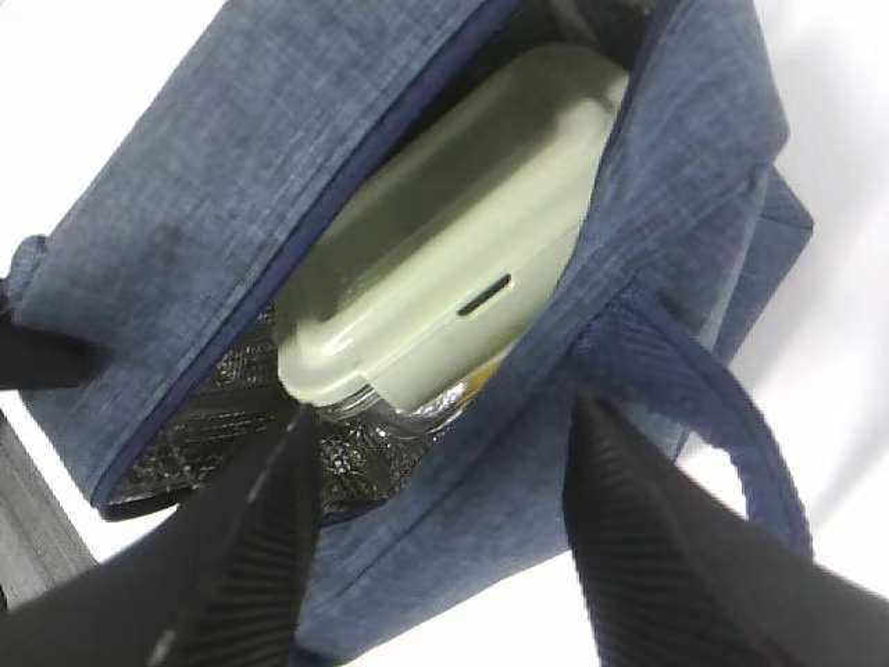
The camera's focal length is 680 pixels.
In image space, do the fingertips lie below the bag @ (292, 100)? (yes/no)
Yes

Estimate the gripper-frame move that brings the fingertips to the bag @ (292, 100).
Left: 3.0 centimetres, then up: 5.4 centimetres, then forward: 4.8 centimetres

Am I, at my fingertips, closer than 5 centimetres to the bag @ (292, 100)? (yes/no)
No

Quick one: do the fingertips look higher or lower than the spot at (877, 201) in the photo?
Lower

